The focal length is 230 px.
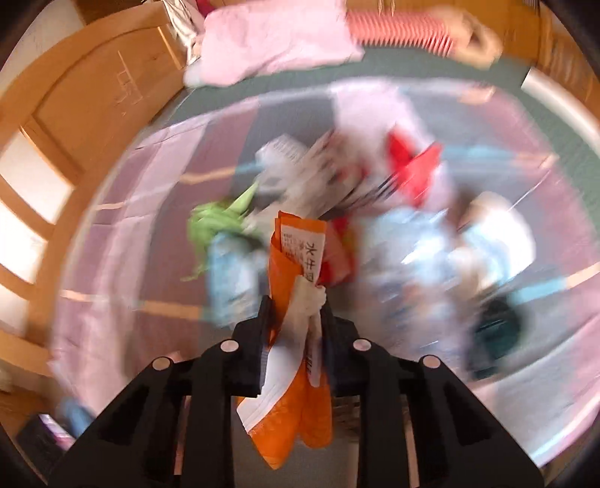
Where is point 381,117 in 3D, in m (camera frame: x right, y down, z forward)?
(0.133, -0.198, 0.308)

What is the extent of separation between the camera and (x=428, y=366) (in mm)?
62

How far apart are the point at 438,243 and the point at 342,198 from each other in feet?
0.295

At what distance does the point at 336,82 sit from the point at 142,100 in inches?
22.86

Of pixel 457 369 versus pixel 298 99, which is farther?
pixel 298 99

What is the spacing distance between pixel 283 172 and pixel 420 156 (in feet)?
0.501

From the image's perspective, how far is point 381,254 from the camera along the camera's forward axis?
179mm

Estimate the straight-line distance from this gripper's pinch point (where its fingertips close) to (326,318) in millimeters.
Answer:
36

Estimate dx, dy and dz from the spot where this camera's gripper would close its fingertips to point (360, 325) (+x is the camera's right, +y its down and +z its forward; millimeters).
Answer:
(53, 33, 53)

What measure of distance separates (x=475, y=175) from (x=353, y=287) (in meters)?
0.220

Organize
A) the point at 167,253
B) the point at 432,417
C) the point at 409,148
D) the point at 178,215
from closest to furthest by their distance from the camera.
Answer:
the point at 432,417, the point at 409,148, the point at 167,253, the point at 178,215

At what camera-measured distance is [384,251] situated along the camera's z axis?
17.8 cm

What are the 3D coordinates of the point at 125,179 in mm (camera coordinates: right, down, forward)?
(-406, -153, 420)

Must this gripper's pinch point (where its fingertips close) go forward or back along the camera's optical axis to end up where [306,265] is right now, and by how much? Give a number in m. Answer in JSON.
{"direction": "back", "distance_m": 0.019}

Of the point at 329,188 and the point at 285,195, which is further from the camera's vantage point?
the point at 285,195

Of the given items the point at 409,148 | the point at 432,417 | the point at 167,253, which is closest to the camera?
the point at 432,417

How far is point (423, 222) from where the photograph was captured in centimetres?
16.9

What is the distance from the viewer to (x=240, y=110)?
0.426 m

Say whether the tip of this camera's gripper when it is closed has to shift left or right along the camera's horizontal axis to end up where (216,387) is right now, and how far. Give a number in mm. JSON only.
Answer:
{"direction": "left", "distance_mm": 25}

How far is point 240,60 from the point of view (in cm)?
49.6

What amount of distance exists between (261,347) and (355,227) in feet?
0.454

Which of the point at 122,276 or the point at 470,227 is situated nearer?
the point at 470,227

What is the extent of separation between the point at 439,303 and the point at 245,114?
45.5 cm

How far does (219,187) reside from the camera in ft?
1.014

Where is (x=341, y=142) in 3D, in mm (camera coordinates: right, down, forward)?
(39, -89, 186)

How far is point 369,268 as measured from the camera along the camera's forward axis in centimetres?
18.4

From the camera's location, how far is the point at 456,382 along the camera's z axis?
51 mm
